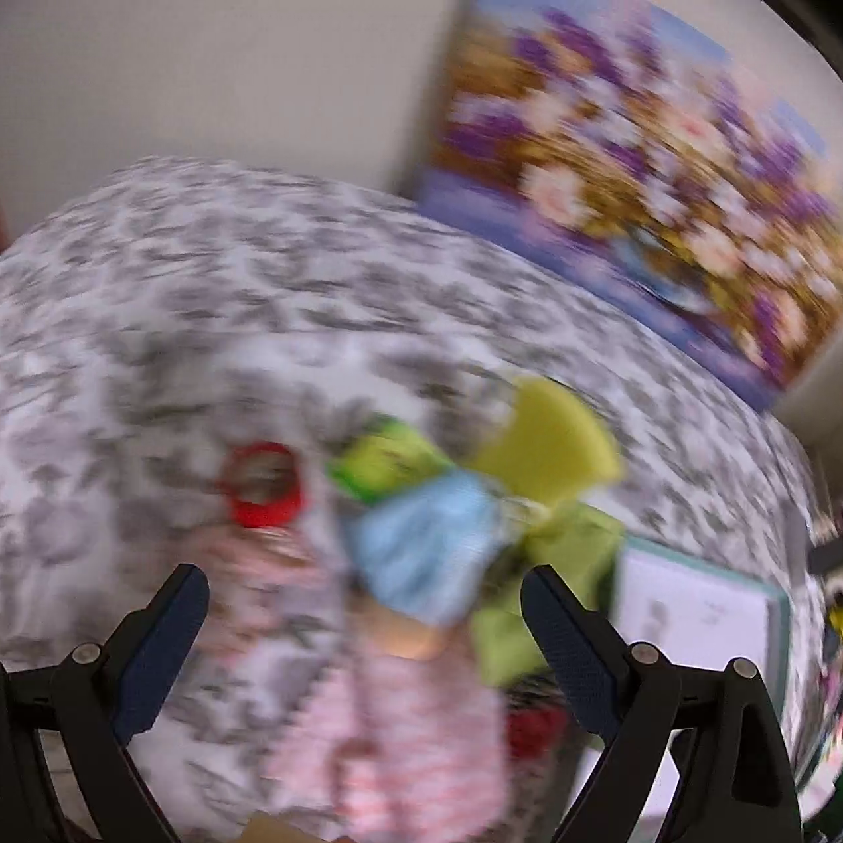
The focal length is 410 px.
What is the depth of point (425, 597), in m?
0.191
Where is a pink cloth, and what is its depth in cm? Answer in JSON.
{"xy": [398, 744], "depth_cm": 17.4}
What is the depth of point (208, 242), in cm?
36.6
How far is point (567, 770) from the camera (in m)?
0.173
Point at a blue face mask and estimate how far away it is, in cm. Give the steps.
Location: (421, 552)
Endpoints: (403, 491), (468, 610)
Apparent size = √((468 − 403)² + (610 − 491)²) = 136 px
Real size ≈ 7.0 cm
Distance from the camera = focal length × real size ÷ apparent size = 410 × 7.0 ÷ 136 = 21.1 cm
